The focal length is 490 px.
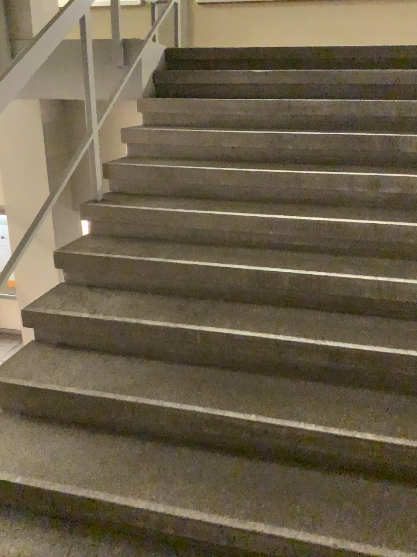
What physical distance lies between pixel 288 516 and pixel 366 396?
0.52 metres

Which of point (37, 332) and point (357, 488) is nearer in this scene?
point (357, 488)

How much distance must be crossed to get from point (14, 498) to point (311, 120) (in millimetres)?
2395

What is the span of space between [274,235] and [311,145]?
72cm

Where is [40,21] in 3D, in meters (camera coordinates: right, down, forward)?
(-1.09, -1.67, 3.13)

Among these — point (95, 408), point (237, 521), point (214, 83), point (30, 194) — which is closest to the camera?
point (237, 521)

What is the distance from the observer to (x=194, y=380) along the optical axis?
1.83m

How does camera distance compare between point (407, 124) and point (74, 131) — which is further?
point (74, 131)

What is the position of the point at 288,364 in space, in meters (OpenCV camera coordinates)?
(0.30, 0.33, 1.86)

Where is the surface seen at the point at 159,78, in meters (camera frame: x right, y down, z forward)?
(-0.32, -1.31, 3.18)

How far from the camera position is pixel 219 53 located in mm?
3311

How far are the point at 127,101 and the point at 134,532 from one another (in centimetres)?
276

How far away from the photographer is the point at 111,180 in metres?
2.66

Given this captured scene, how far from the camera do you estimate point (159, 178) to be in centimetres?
260

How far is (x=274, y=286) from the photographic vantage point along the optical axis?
2059 millimetres

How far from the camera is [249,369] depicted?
189cm

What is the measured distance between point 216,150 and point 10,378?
1.61 m

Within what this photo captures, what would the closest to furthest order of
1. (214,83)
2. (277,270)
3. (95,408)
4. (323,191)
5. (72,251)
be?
(95,408), (277,270), (72,251), (323,191), (214,83)

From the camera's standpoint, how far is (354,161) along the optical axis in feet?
8.43

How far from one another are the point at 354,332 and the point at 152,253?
37.6 inches

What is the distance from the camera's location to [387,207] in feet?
7.59

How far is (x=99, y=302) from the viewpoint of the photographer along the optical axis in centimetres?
213

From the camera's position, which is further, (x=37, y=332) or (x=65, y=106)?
(x=65, y=106)
